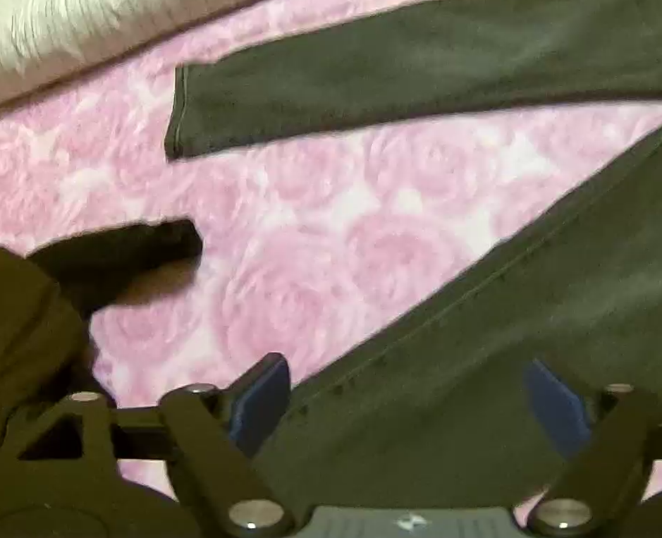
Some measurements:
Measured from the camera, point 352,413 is 0.381 meters away.
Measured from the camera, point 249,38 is 0.637 meters away.
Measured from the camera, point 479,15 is 0.554 meters away.
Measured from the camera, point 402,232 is 0.456 meters away.
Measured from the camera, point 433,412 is 0.363 meters away.
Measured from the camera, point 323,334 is 0.432 meters away.
